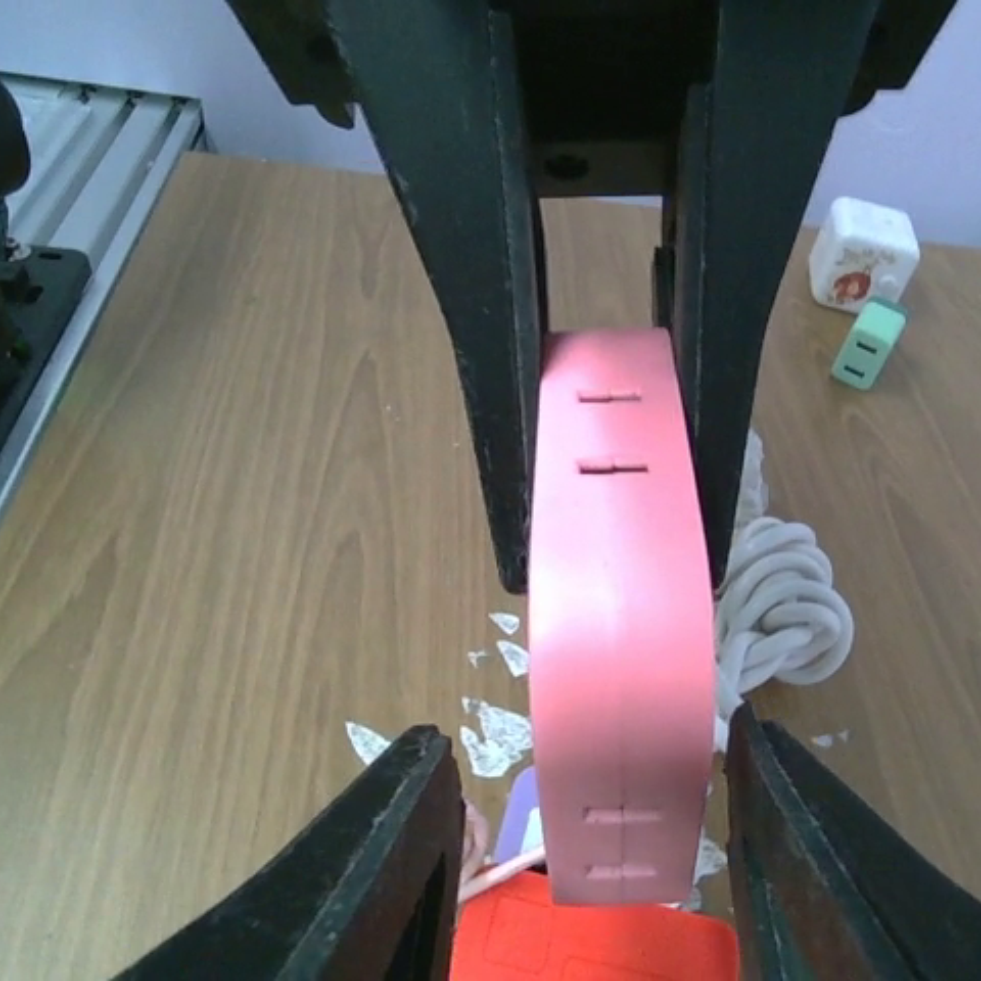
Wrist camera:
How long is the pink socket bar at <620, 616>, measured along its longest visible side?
6.9 cm.
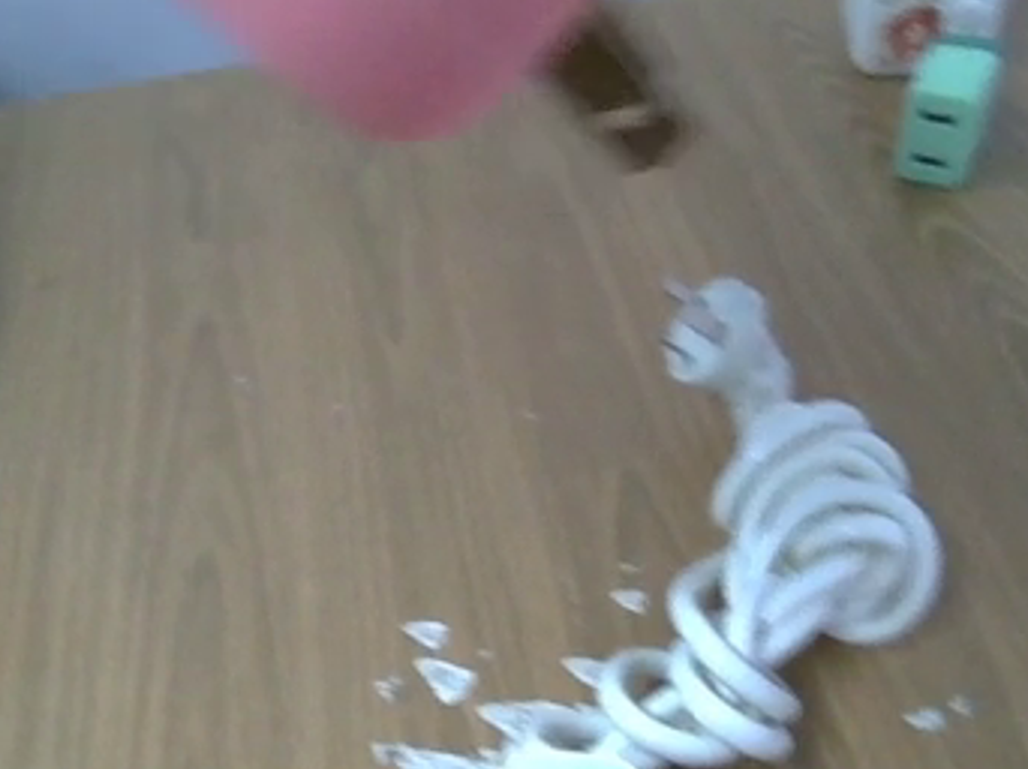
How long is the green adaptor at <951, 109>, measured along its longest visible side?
5.5 cm.
